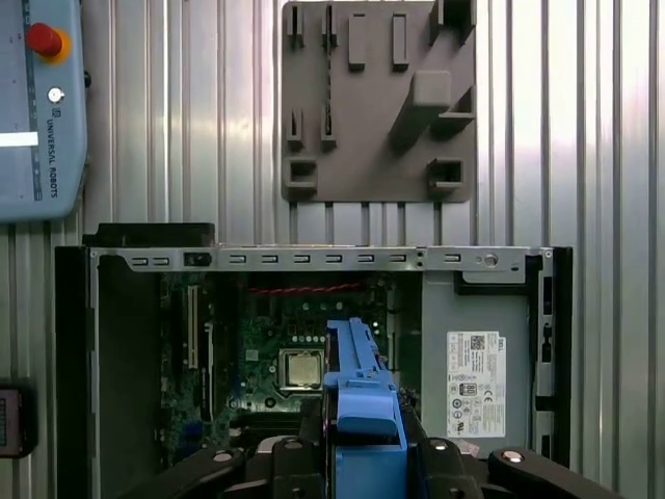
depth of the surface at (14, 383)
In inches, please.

18.1in

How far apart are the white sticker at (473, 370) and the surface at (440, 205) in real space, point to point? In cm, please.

20.8cm

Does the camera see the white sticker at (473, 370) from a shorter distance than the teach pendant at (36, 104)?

yes

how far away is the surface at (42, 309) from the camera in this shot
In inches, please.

18.1in

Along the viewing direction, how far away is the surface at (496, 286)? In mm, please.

285mm

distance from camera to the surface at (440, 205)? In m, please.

0.452m

